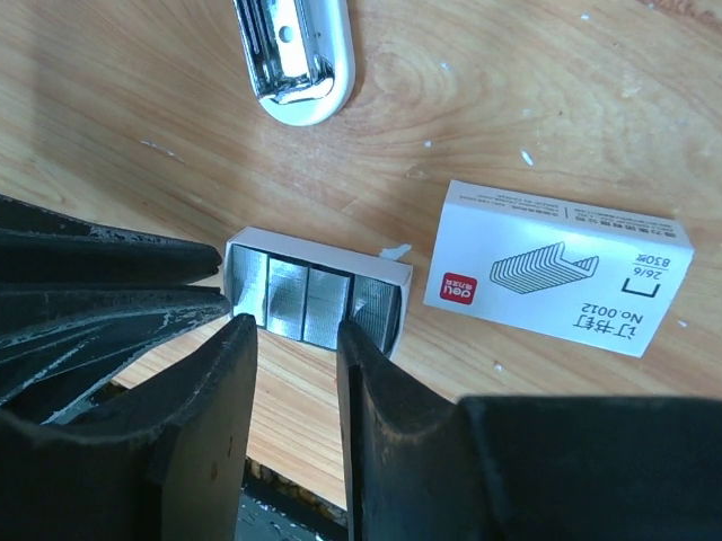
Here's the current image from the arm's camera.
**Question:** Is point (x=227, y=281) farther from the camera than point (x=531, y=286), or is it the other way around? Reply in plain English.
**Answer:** point (x=227, y=281)

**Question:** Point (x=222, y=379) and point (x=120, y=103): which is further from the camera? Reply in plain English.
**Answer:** Point (x=120, y=103), I'd say.

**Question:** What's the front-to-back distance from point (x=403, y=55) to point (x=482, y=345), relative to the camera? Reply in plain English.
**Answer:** The gap is 3.1 cm.

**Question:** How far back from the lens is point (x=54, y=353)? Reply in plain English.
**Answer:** It's about 12.4 cm away.

